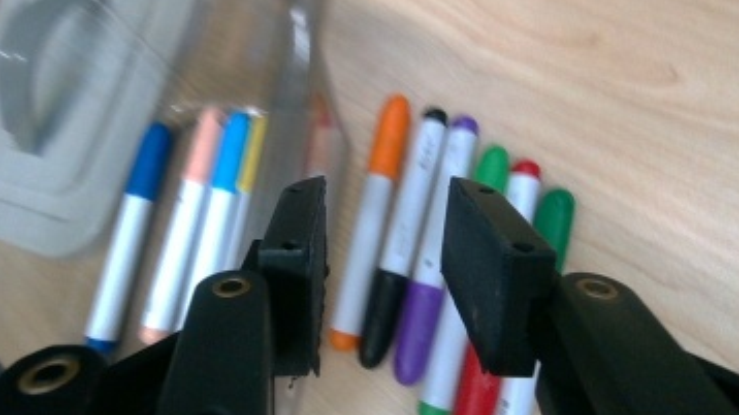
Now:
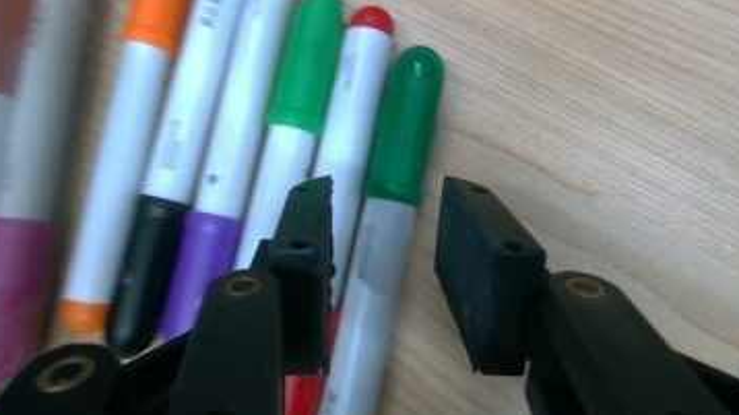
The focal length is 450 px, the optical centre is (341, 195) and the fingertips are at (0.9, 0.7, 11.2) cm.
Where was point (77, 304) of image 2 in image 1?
[339, 333]
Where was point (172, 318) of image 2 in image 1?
[398, 347]
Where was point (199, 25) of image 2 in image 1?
[417, 166]
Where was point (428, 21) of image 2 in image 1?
[562, 168]
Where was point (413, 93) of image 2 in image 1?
[557, 219]
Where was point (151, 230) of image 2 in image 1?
[386, 292]
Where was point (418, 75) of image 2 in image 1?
[559, 206]
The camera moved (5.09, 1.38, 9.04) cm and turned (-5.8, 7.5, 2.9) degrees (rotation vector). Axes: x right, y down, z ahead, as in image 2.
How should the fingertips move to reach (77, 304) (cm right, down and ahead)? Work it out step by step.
Same point in image 1: (339, 333)
Lens distortion: small
Without the rotation = (339, 333) rotated by (5.8, -7.5, -2.9) degrees = (286, 287)
Parallax in x = 286 - 77 = 209 px
Pixels from centre = 286 - 341 = -55 px
Depth = (focal length · move right - pixels from centre · move ahead) / parallax = (450 · 5.09 - (-55) · 9.04) / 209 = (2290.5 - (-497.2)) / 209 = 2787.7 / 209 = 13.3 cm
Right of the camera = (x - centre x) · depth / focal length = (77 - 341) · 13.3 / 450 = -7.8 cm
Down from the camera = (y - centre y) · depth / focal length = (304 - 195) · 13.3 / 450 = 3.2 cm
Offset = (right, down, depth) - fingertips = (-7.8, 3.2, 13.3) - (0.9, 0.7, 11.2) = (-8.7, 2.5, 2.1) cm
Between the fingers? no
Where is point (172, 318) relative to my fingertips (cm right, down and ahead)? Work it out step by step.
Same point in image 1: (398, 347)
Lens distortion: small
Without the rotation = (398, 347) rotated by (5.8, -7.5, -2.9) degrees = (344, 295)
Parallax in x = 344 - 172 = 172 px
Pixels from centre = 344 - 341 = 3 px
Depth = (focal length · move right - pixels from centre · move ahead) / parallax = (450 · 5.09 - 3 · 9.04) / 172 = (2290.5 - 27.12) / 172 = 2263.38 / 172 = 13.2 cm
Right of the camera = (x - centre x) · depth / focal length = (172 - 341) · 13.2 / 450 = -5.0 cm
Down from the camera = (y - centre y) · depth / focal length = (318 - 195) · 13.2 / 450 = 3.6 cm
Offset = (right, down, depth) - fingertips = (-5.0, 3.6, 13.2) - (0.9, 0.7, 11.2) = (-5.9, 2.9, 2.0) cm
Between the fingers? no
